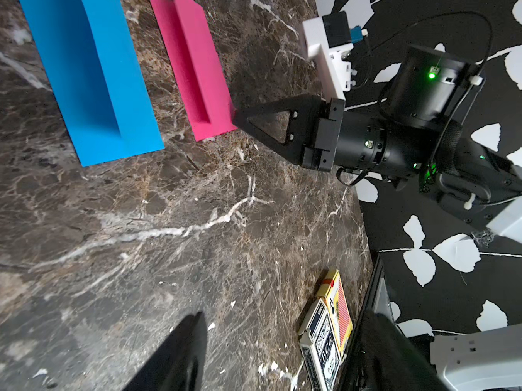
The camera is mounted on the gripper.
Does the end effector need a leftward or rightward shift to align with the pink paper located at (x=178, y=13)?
Left
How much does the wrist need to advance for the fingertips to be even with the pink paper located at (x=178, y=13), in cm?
Approx. 20.0 centimeters
